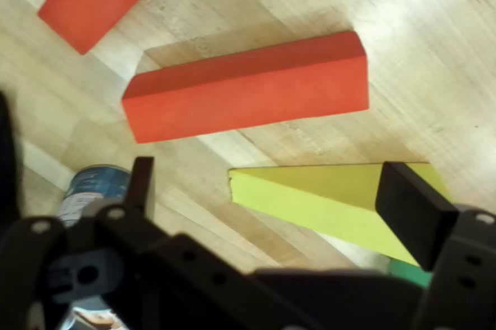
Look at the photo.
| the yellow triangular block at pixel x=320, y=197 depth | 11.5 inches. |
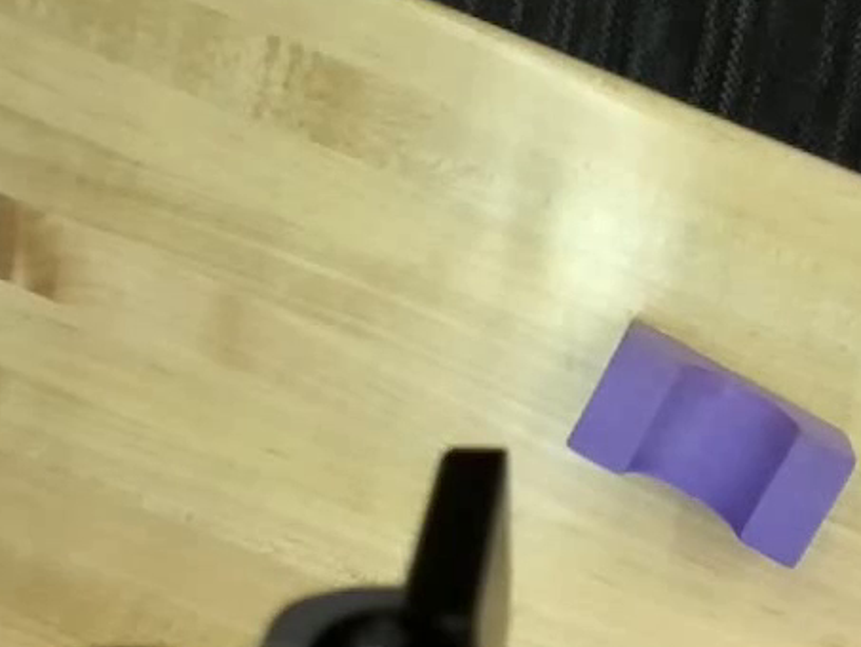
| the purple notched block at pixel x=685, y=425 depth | 16.2 inches. |
